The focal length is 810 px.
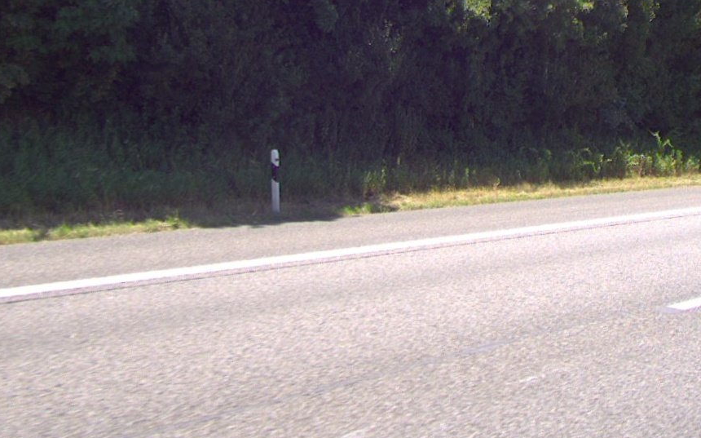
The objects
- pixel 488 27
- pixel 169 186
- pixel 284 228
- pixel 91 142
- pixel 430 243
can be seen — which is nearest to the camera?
pixel 430 243

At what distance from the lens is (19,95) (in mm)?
15278

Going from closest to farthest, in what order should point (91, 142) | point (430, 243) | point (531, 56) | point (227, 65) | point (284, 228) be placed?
point (430, 243)
point (284, 228)
point (91, 142)
point (227, 65)
point (531, 56)

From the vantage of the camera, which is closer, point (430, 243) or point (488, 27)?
point (430, 243)

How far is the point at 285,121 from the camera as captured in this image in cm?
1780

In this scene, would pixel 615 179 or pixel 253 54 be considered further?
pixel 615 179

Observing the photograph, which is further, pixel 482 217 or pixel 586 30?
pixel 586 30

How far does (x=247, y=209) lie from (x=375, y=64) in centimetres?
612

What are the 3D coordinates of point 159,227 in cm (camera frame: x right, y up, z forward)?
(-263, -11, 1124)

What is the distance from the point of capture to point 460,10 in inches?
765

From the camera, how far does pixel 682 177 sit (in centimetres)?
2111

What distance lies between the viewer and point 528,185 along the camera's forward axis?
1837cm

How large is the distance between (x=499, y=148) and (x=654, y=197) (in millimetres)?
5858

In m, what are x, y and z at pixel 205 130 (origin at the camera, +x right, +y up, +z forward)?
(-2.88, 1.69, 16.06)

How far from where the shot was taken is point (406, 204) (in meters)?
14.2

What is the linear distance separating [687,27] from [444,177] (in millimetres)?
13597

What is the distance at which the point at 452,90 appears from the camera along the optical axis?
2059 cm

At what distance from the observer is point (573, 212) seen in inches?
520

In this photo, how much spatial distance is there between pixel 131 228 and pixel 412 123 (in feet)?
32.2

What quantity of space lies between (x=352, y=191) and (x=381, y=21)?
4.85 meters

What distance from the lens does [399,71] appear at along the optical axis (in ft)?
62.9

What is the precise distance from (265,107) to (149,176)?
410 centimetres

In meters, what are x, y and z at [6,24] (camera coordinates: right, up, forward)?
(-5.99, 3.25, 13.80)
